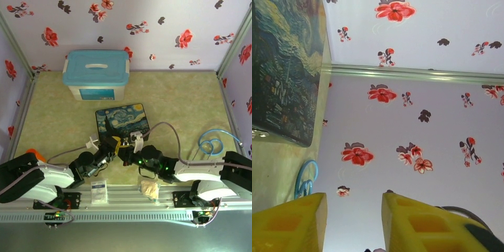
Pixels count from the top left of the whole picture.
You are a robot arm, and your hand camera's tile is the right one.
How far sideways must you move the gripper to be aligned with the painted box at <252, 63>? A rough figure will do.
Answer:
Left by 6 centimeters
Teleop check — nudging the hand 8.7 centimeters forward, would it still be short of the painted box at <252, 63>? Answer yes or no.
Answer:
No
